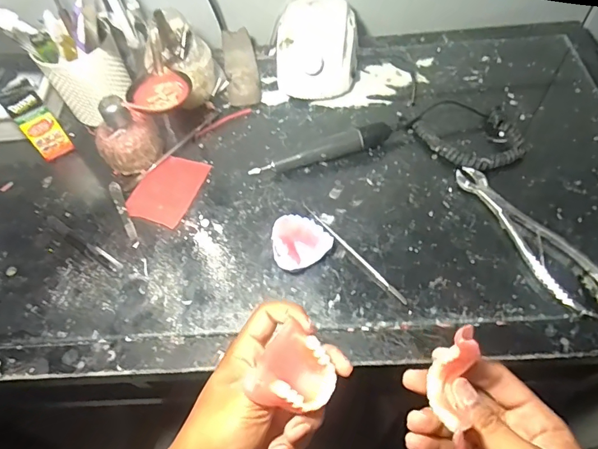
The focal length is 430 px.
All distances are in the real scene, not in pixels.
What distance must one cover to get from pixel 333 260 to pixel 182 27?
14.32 inches

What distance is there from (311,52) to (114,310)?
1.259 ft

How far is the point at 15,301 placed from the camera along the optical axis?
455mm

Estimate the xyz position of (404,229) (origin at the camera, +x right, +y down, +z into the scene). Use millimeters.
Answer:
(117, 6, 476)

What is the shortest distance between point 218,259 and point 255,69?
0.982ft

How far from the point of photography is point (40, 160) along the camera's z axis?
560 mm

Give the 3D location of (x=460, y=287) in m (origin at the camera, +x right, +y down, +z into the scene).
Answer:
(0.163, 0.063, 0.437)

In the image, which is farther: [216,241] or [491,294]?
[216,241]

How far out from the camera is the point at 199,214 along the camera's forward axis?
0.50 metres

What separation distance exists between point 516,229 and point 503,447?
253 millimetres

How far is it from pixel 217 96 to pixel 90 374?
0.39 m

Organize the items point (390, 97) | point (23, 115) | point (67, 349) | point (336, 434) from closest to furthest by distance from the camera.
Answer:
point (67, 349) → point (23, 115) → point (390, 97) → point (336, 434)

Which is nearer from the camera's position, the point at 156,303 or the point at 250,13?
the point at 156,303

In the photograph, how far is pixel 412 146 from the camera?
53.8 centimetres

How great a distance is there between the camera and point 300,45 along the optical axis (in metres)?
0.55

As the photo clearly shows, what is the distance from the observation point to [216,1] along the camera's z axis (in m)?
0.61

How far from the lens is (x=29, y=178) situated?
54.6 centimetres

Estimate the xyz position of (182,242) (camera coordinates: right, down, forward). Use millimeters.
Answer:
(-131, 21, 482)

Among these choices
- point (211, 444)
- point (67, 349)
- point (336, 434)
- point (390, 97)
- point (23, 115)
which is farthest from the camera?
point (336, 434)

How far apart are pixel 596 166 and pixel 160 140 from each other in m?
0.53

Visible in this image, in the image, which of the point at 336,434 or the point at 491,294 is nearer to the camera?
the point at 491,294

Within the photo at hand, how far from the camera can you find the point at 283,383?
0.959ft

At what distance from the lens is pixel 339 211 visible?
1.616ft
